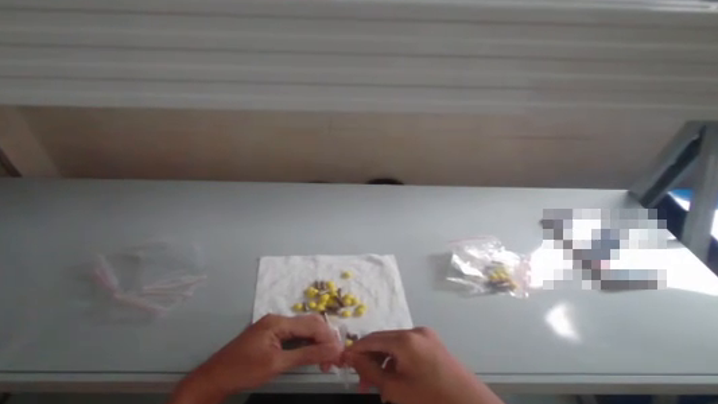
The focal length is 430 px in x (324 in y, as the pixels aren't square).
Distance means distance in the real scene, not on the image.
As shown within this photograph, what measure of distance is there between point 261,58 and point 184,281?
0.452 meters

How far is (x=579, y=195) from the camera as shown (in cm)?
69.9

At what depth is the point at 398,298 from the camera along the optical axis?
51.2 cm

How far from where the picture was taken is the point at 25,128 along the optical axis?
79.6 centimetres

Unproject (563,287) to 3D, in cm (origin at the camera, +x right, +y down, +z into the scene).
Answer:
(25.3, 14.0, 54.7)

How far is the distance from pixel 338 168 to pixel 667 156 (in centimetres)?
59.4

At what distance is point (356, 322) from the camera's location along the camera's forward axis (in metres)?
0.477

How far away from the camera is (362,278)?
0.536 m

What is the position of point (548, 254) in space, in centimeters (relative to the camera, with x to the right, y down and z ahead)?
(26.2, 9.7, 60.9)

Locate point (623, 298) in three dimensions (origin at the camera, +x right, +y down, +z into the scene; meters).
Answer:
(0.322, 0.157, 0.543)

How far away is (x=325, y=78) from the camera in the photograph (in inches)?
5.72

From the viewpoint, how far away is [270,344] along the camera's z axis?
0.387 m

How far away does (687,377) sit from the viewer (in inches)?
18.00

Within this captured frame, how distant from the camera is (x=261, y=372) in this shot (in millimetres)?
373
